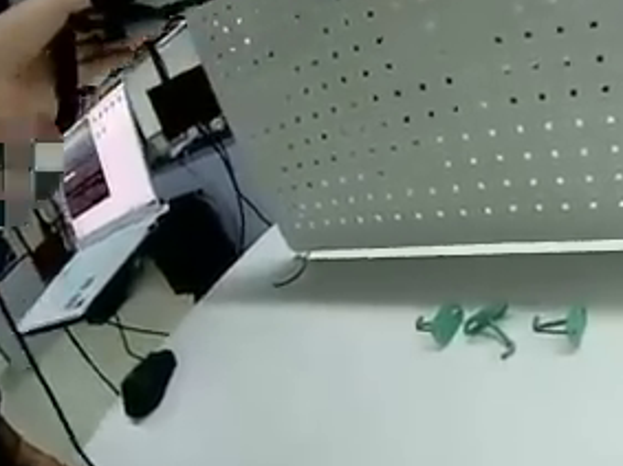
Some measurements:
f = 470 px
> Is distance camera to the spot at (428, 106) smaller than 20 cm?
no
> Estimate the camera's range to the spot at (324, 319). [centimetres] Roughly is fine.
48 cm
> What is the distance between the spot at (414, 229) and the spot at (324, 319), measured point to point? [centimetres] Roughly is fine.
13 cm
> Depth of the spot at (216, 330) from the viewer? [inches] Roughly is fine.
23 in
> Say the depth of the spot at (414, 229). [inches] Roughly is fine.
19 in
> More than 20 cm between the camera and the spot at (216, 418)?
yes
